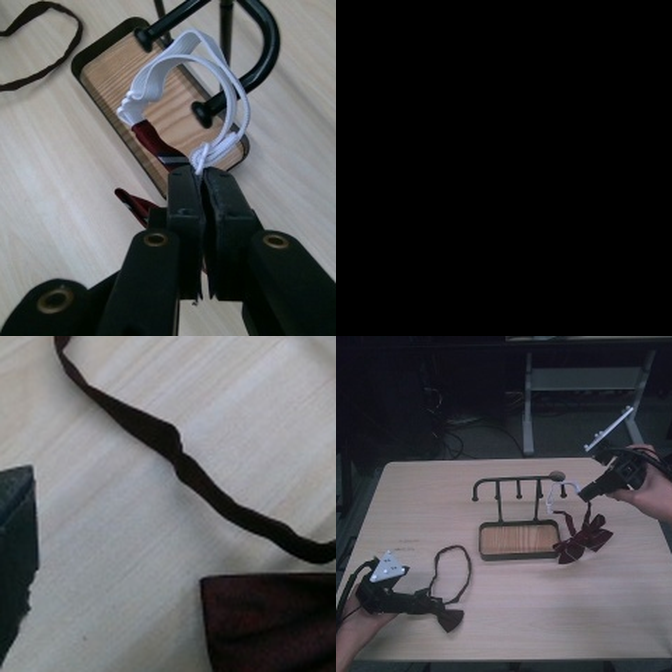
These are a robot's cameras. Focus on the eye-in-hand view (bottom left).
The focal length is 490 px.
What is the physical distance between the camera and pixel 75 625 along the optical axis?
15.2 centimetres

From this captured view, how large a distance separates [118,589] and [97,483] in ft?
0.123

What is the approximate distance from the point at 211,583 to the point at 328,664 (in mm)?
38

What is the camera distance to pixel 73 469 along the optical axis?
0.171 metres

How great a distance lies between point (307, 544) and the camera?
6.04 inches

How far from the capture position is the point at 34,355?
0.629ft

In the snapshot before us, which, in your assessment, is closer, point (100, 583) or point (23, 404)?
point (100, 583)

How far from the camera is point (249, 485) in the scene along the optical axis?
0.545ft

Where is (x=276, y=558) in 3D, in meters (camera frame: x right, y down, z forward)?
(0.034, 0.017, 0.156)

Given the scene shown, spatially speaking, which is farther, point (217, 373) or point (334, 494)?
point (217, 373)

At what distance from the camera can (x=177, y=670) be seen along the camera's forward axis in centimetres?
14.6

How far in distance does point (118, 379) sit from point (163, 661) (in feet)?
0.338

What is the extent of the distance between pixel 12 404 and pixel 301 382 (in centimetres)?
10.9

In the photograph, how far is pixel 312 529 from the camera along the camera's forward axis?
160 mm

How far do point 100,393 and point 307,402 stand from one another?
76 mm

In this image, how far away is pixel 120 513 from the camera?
164 mm

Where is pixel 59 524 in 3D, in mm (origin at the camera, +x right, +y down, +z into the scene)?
(-36, 7, 164)

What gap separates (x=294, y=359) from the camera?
18.4cm

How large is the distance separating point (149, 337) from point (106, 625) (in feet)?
0.368

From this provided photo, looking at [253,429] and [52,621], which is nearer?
[52,621]

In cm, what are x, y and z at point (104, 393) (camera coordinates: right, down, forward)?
(-2.3, -4.1, 17.7)
